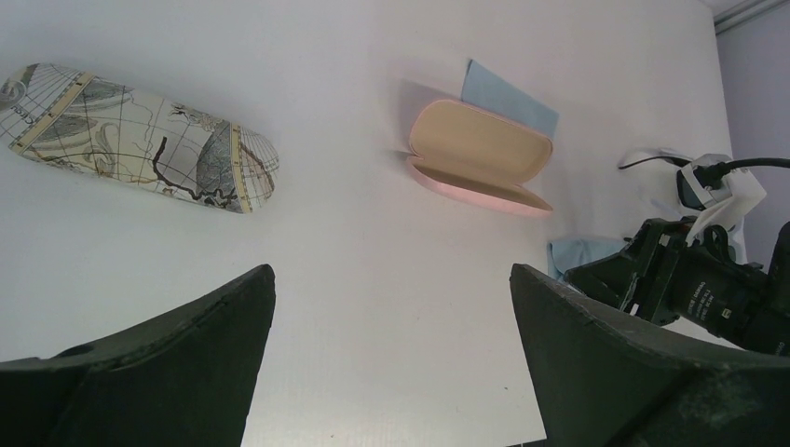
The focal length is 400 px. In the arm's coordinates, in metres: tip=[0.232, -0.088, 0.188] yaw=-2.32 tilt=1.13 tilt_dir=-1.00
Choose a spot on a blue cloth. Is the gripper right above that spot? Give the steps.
Blue cloth: at (489, 93)
Going straight down, the gripper lands at: (284, 287)
Offset right in the picture ≈ 0.214 m
Offset up in the picture ≈ 0.214 m
Picture right, in the arm's axes = (cos(yaw), sin(yaw)) = (cos(-2.32), sin(-2.32)) = (-0.681, -0.732)
Picture up, in the arm's axes = (-sin(yaw), cos(yaw)) = (0.732, -0.681)
Move = offset right × picture right + offset up × picture up = 0.214 × (-0.681, -0.732) + 0.214 × (0.732, -0.681) = (0.011, -0.302) m
New position = tip + move = (0.232, -0.088) + (0.011, -0.302) = (0.243, -0.390) m
Distance to move = √(0.011² + (-0.302)²) = 0.302 m
Lined up (within 0.02 m)? 0.302 ≥ 0.02, so no
